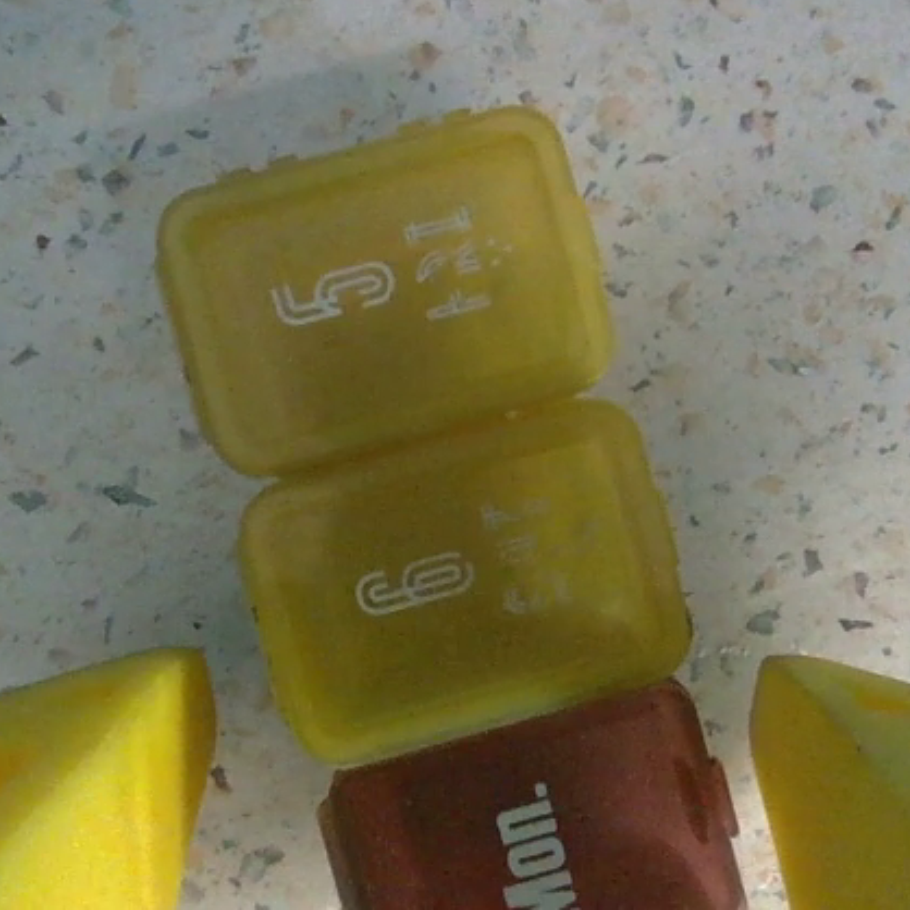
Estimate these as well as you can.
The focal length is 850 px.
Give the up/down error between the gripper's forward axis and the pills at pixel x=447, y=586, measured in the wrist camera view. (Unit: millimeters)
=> up 19
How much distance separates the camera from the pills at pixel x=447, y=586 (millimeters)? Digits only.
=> 81
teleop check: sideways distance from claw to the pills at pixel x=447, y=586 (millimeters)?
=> left 3
